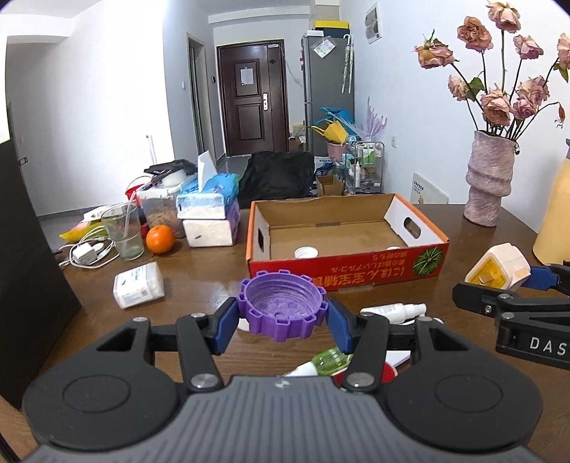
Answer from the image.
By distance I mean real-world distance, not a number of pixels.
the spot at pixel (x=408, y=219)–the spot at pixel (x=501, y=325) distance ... 17.8 inches
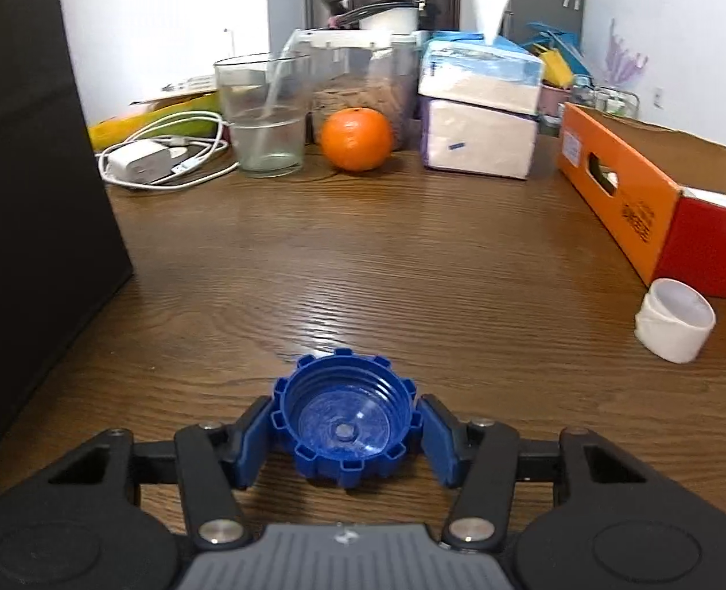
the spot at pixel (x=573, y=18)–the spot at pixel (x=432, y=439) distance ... 122.8 inches
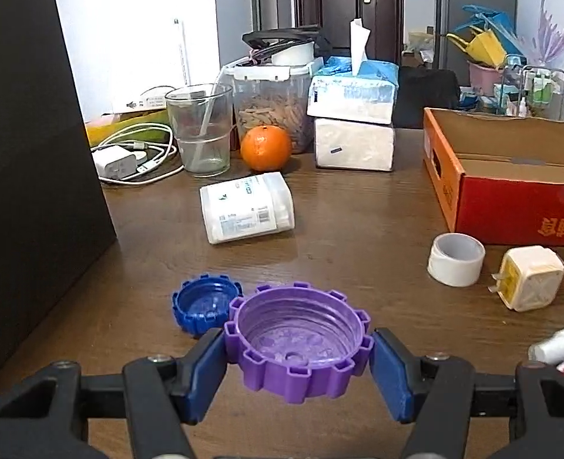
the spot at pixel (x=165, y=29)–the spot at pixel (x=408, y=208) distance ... 106.1 inches
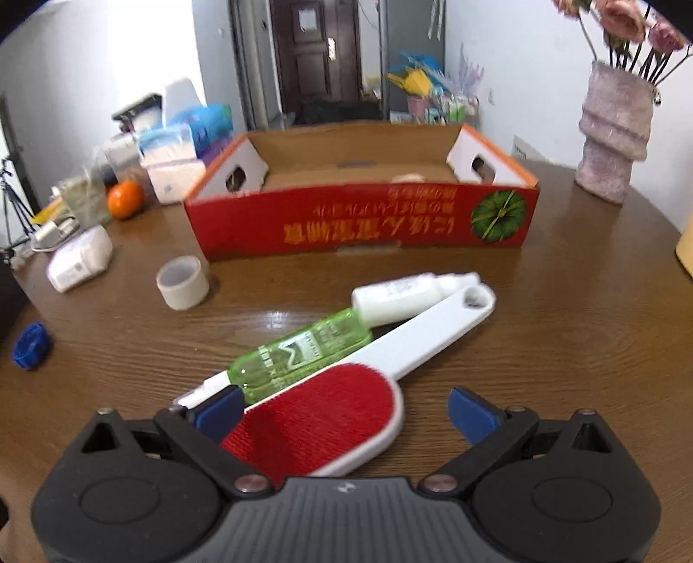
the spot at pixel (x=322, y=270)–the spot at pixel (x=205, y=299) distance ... 4.2 inches
